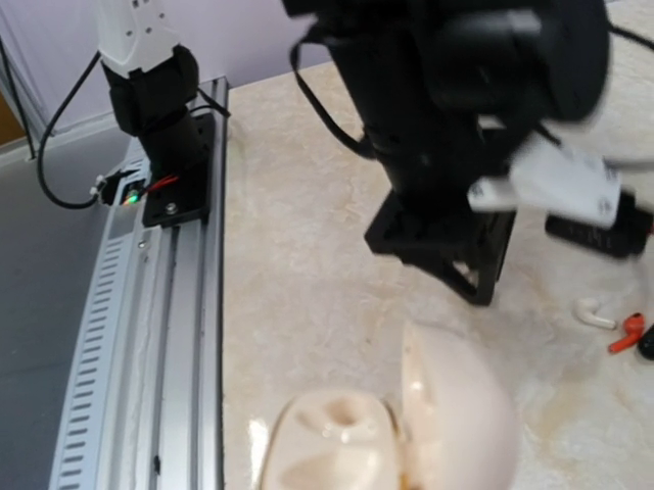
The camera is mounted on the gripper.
- Could you check which is nearer to the camera, pixel <288, 276> or pixel <547, 327>?
A: pixel <547, 327>
B: pixel <288, 276>
- A
- Tell me the distance between pixel <579, 429> and pixel <552, 68>.
A: 36.7 in
B: 17.7 in
C: 8.6 in
D: 4.1 in
- C
- Range to pixel <365, 194>?
A: 18.5 in
B: 50.6 in
C: 30.6 in
- A
